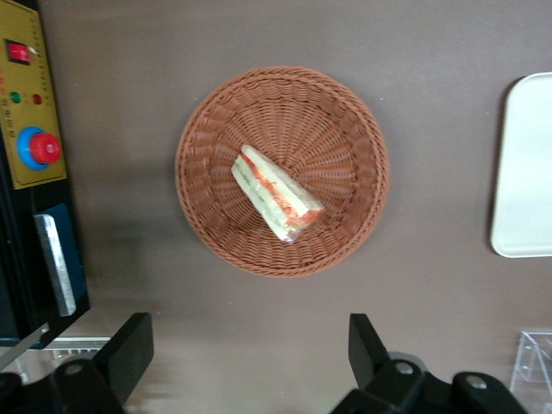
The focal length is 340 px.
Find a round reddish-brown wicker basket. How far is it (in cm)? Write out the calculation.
Position in the image: (207, 129)
Opposite edges: (175, 172), (388, 172)
Apparent size = 388 - 175 = 213 px
Physical size ≈ 29.1 cm
Depth = focal length · physical size / apparent size = 340 · 29.1 / 213 = 46.5 cm
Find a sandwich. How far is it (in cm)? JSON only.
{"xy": [276, 194], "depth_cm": 42.0}
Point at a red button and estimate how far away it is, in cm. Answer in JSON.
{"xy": [35, 97], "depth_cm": 46.0}
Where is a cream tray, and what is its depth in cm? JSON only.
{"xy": [526, 165], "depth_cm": 47.8}
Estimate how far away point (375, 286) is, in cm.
55.6
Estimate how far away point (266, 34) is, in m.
0.458
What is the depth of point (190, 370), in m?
0.639
